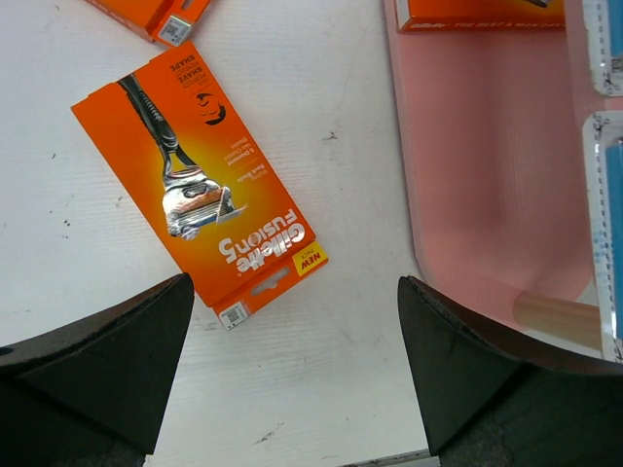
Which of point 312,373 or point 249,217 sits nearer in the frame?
point 249,217

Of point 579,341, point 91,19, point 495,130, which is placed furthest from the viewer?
point 495,130

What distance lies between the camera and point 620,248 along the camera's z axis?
14.6 cm

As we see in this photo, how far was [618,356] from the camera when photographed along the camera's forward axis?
15.0 centimetres

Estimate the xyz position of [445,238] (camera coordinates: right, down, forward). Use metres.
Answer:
(0.113, 0.001, 0.317)

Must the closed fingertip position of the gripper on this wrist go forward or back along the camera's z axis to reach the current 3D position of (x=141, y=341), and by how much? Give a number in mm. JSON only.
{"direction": "back", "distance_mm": 46}

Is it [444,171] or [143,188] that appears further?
[444,171]

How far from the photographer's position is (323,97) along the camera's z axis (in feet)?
1.06

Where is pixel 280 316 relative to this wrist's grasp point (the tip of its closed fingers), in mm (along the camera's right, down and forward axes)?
(-19, 49, 172)

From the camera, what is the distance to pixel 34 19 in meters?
0.28

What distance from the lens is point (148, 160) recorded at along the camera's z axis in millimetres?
278

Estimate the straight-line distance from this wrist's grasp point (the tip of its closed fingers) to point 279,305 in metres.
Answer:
0.18

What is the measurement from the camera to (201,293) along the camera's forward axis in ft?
0.94

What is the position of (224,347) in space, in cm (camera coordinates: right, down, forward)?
(-7.0, 9.0, 31.4)

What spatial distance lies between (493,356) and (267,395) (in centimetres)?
28.0

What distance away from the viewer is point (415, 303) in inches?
4.99

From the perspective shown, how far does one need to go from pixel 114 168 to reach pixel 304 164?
0.14 m

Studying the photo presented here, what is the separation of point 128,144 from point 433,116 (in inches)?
9.39

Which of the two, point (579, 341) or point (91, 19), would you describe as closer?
point (579, 341)

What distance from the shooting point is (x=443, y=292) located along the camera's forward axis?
1.045 feet

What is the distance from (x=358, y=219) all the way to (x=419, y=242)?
0.05 metres

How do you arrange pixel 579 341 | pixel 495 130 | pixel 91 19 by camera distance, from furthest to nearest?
pixel 495 130, pixel 91 19, pixel 579 341

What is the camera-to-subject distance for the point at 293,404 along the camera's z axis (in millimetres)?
325

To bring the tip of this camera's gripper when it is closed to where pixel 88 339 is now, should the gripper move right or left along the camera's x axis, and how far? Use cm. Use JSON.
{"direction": "left", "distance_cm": 4.4}

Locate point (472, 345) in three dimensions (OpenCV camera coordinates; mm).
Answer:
(35, 23, 82)

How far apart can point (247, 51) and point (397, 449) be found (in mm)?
371

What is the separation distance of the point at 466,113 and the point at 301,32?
0.15 meters
